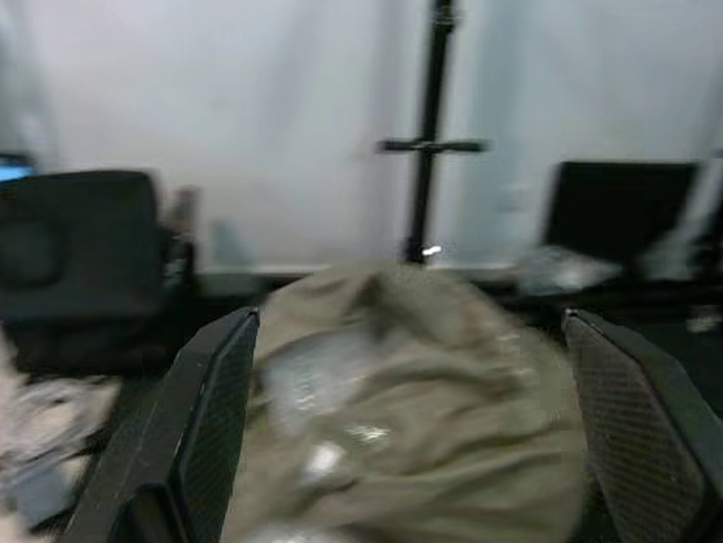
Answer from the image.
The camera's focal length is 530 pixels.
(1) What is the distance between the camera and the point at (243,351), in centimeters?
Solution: 9.8 centimeters
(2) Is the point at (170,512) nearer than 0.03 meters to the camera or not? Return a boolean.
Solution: false
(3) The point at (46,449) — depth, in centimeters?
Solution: 96.4 centimeters
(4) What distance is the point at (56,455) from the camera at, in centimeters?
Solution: 95.4 centimeters
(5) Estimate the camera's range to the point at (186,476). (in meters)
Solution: 0.070 meters
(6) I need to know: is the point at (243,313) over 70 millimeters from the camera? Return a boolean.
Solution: true
